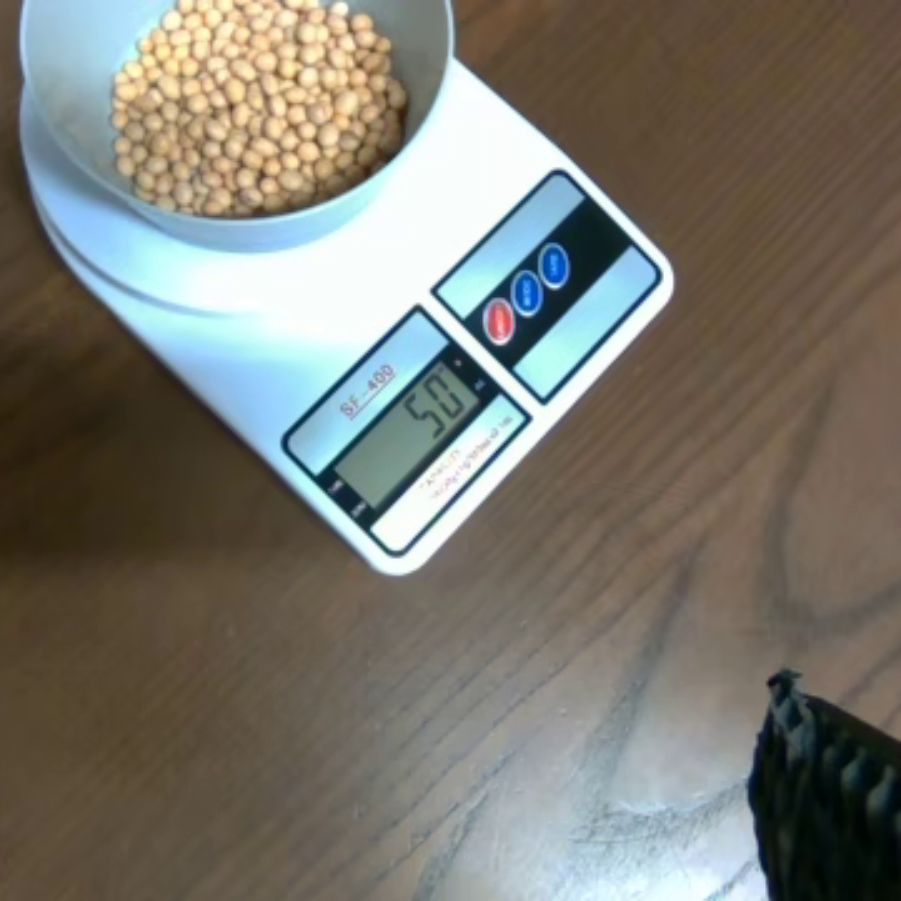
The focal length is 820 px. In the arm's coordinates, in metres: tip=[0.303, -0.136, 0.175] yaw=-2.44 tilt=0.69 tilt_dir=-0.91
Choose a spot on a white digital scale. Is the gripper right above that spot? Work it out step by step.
White digital scale: at (394, 349)
Spot straight below the gripper: (349, 675)
Gap right in the picture ≈ 0.012 m
Gap up in the picture ≈ 0.106 m
Picture right, in the arm's axes = (cos(yaw), sin(yaw)) = (cos(-2.44), sin(-2.44)) = (-0.764, -0.645)
Picture up, in the arm's axes = (-sin(yaw), cos(yaw)) = (0.645, -0.764)
Move = gap right × picture right + gap up × picture up = 0.012 × (-0.764, -0.645) + 0.106 × (0.645, -0.764) = (0.059, -0.089) m
New position = tip + move = (0.303, -0.136) + (0.059, -0.089) = (0.362, -0.225) m
Distance to move = √(0.059² + (-0.089)²) = 0.107 m
Lined up (within 0.02 m)? 0.107 ≥ 0.02, so no
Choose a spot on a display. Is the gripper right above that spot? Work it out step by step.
Display: at (421, 424)
Spot straight below the gripper: (349, 675)
Gap right in the picture ≈ 0.022 m
Gap up in the picture ≈ 0.081 m
Picture right, in the arm's axes = (cos(yaw), sin(yaw)) = (cos(-2.44), sin(-2.44)) = (-0.764, -0.645)
Picture up, in the arm's axes = (-sin(yaw), cos(yaw)) = (0.645, -0.764)
Move = gap right × picture right + gap up × picture up = 0.022 × (-0.764, -0.645) + 0.081 × (0.645, -0.764) = (0.035, -0.076) m
New position = tip + move = (0.303, -0.136) + (0.035, -0.076) = (0.338, -0.212) m
Distance to move = √(0.035² + (-0.076)²) = 0.084 m
Lined up (within 0.02 m)? 0.084 ≥ 0.02, so no
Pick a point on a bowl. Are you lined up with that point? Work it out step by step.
Bowl: at (63, 63)
Spot straight below the gripper: (349, 675)
Gap right in the picture ≈ -0.087 m
Gap up in the picture ≈ 0.170 m
Picture right, in the arm's axes = (cos(yaw), sin(yaw)) = (cos(-2.44), sin(-2.44)) = (-0.764, -0.645)
Picture up, in the arm's axes = (-sin(yaw), cos(yaw)) = (0.645, -0.764)
Move = gap right × picture right + gap up × picture up = -0.087 × (-0.764, -0.645) + 0.170 × (0.645, -0.764) = (0.176, -0.074) m
New position = tip + move = (0.303, -0.136) + (0.176, -0.074) = (0.479, -0.210) m
Distance to move = √(0.176² + (-0.074)²) = 0.191 m
Lined up (within 0.02 m)? 0.191 ≥ 0.02, so no
